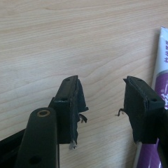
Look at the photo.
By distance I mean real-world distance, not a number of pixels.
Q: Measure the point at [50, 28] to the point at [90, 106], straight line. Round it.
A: ~11 centimeters
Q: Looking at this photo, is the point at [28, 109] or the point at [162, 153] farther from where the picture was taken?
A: the point at [28, 109]
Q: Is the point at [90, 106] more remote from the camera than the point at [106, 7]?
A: no
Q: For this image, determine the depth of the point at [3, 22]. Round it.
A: ~20 centimeters
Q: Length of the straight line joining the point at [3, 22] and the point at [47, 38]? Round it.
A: ~6 centimeters
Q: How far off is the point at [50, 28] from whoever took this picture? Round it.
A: ~20 centimeters
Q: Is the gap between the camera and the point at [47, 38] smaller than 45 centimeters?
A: yes
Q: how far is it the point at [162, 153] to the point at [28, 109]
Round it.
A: ~14 centimeters
